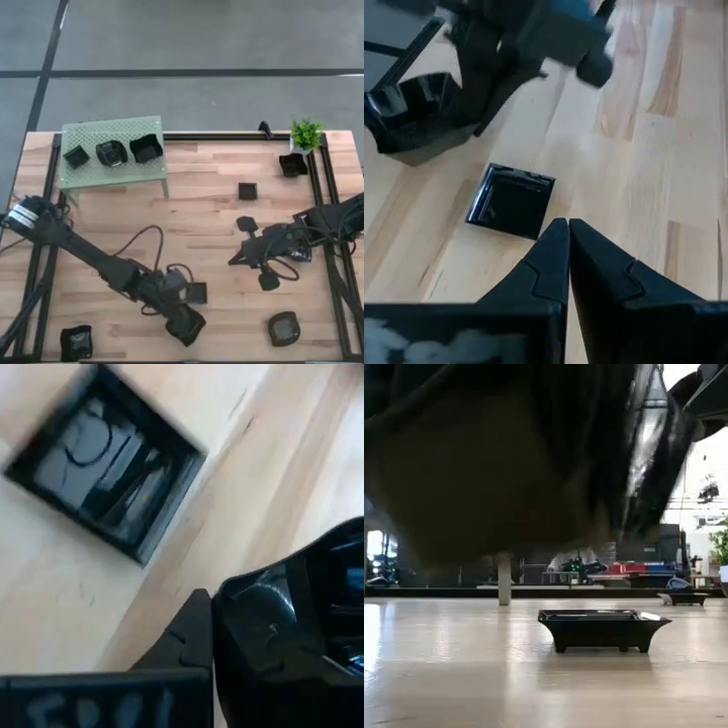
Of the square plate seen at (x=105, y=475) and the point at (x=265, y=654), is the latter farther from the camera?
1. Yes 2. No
2.
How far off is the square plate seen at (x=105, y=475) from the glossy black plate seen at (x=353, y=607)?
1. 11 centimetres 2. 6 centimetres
1.
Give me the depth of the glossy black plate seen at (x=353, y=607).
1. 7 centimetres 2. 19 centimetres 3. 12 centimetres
3.
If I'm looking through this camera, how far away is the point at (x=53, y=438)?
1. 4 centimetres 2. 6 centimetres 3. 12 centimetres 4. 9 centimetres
3.
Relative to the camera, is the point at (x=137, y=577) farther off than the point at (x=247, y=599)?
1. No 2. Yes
2.
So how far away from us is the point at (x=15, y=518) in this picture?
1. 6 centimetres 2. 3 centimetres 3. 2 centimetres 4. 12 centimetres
4.
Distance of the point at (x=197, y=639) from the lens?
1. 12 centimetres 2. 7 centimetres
2.
